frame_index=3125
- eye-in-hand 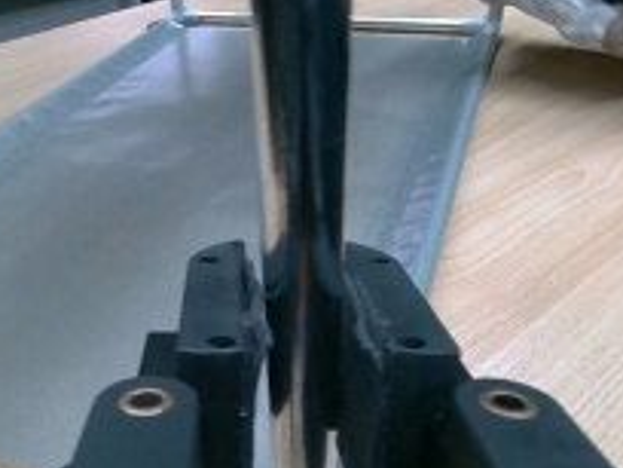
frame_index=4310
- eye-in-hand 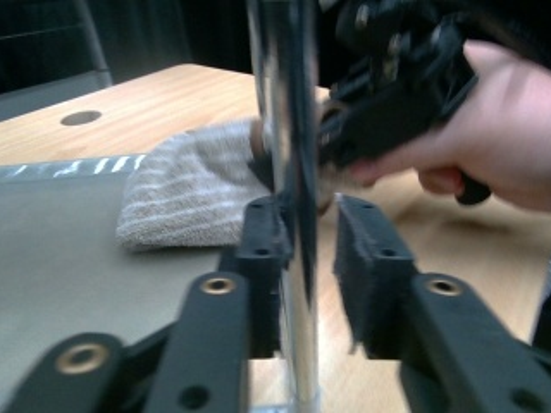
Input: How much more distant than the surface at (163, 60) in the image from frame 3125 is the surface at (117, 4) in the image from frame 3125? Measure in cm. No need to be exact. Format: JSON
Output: {"estimate_cm": 130}
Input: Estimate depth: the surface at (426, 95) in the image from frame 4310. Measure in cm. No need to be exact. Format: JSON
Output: {"estimate_cm": 19}
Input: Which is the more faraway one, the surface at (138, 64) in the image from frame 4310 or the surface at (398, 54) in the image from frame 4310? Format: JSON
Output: {"estimate": "surface at (138, 64) in the image from frame 4310"}
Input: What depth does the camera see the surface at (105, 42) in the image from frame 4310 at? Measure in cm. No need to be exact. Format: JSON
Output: {"estimate_cm": 173}
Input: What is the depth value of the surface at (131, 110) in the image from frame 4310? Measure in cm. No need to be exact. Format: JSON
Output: {"estimate_cm": 49}
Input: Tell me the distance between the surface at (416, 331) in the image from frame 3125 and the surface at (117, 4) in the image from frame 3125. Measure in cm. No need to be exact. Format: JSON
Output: {"estimate_cm": 192}
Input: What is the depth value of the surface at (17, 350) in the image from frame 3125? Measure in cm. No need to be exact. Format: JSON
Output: {"estimate_cm": 23}
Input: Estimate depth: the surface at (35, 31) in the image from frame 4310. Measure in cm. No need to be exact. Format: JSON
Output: {"estimate_cm": 154}
